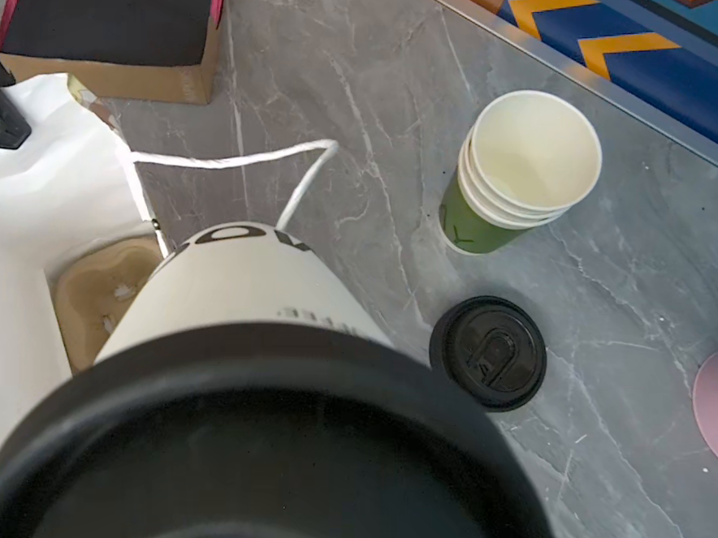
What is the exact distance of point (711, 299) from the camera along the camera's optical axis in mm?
563

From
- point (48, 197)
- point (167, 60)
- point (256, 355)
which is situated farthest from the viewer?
point (167, 60)

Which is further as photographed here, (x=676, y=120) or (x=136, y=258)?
(x=676, y=120)

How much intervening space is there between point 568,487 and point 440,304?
0.168m

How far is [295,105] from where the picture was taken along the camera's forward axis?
1.819 ft

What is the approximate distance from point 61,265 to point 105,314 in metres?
0.054

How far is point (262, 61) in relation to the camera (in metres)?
0.562

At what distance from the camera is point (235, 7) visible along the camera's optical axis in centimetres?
57.6

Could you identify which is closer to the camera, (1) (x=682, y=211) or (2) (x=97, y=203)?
(2) (x=97, y=203)

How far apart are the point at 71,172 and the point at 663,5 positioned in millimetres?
539

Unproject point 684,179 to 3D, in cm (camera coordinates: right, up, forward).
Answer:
(30.6, 8.4, 59.5)

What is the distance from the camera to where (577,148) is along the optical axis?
1.385ft

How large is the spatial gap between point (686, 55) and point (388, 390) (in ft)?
2.063

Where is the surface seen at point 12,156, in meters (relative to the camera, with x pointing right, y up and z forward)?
(-0.186, 0.056, 0.261)

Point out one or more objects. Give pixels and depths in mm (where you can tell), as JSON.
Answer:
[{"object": "shallow cardboard box", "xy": [121, 88], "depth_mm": 509}, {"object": "paper cup", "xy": [239, 303]}, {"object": "spare lid", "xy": [486, 353], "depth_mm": 476}]

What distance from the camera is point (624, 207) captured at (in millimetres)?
577

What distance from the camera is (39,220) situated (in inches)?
12.94

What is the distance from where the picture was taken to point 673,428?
0.524 meters
